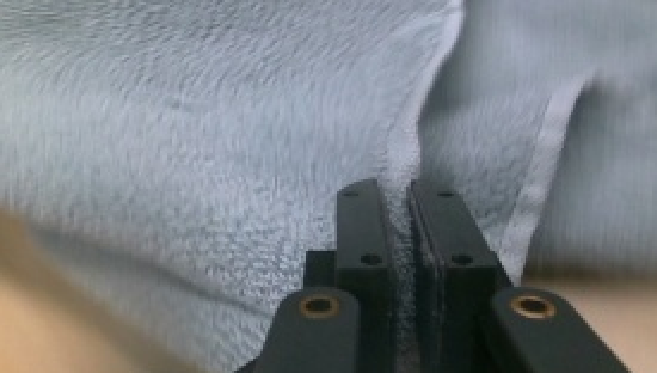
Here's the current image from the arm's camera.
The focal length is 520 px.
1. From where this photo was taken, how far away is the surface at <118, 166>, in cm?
16.9
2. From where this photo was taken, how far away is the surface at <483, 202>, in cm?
16.0
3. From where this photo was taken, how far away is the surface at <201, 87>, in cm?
18.9
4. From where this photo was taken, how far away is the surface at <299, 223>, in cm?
15.3
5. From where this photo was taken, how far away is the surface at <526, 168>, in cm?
16.1
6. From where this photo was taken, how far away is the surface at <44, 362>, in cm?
17.4
